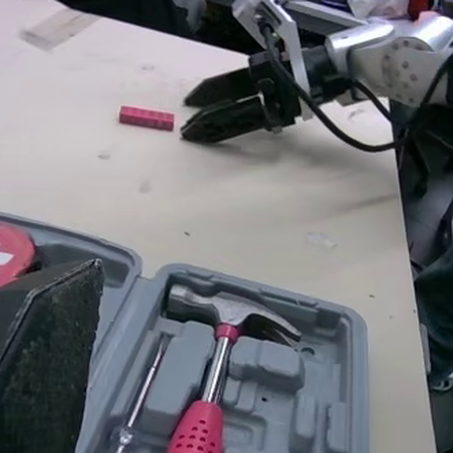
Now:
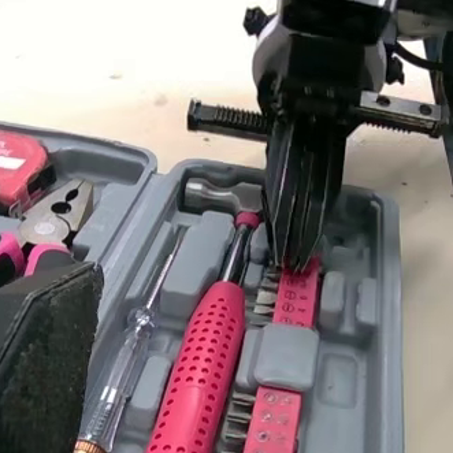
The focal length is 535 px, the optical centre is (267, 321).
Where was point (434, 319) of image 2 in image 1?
[394, 435]
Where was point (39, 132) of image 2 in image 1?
[27, 223]
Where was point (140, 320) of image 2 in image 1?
[123, 439]
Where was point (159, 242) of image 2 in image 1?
[143, 354]
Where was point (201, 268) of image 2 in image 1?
[183, 386]
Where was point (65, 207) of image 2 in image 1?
hidden
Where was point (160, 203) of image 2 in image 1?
[146, 311]
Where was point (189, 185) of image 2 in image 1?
[173, 291]
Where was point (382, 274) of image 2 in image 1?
[351, 396]
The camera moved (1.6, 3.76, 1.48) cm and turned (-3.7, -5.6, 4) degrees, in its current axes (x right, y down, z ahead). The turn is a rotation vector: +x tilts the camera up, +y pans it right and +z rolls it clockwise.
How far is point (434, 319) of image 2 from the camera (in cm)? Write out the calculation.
Match in image 1: (394, 435)
Lens distortion: small
With the camera's turn undone = (394, 435) rotated by (3.7, 5.6, -4) degrees = (456, 391)
Parallax in y = 391 − 319 = 72 px
Pixels from centre = 391 − 321 = 70 px
Depth = (focal length × move down − pixels from centre × move ahead) / parallax = (535 × 3.76 − 70 × 1.48) / 72 = (2011.6 − 103.6) / 72 = 1908 / 72 = 26.5 cm
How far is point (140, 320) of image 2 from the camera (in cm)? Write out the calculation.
Match in image 1: (123, 439)
Lens distortion: small
With the camera's turn undone = (123, 439) rotated by (3.7, 5.6, -4) degrees = (186, 409)
Parallax in y = 409 − 320 = 89 px
Pixels from centre = 409 − 321 = 88 px
Depth = (focal length × move down − pixels from centre × move ahead) / parallax = (535 × 3.76 − 88 × 1.48) / 89 = (2011.6 − 130.24) / 89 = 1881.36 / 89 = 21.1 cm
